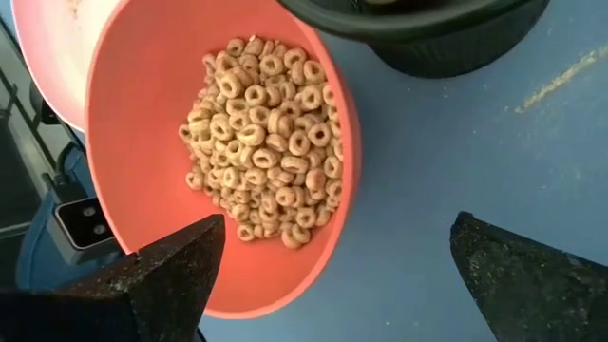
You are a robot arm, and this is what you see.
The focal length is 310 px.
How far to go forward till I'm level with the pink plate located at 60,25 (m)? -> 0.19 meters
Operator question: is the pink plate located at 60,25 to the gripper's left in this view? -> yes
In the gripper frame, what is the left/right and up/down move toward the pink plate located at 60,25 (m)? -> left: 0.22 meters and up: 0.08 meters
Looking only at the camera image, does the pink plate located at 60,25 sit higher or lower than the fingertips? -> higher
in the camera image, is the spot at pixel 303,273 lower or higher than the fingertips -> lower
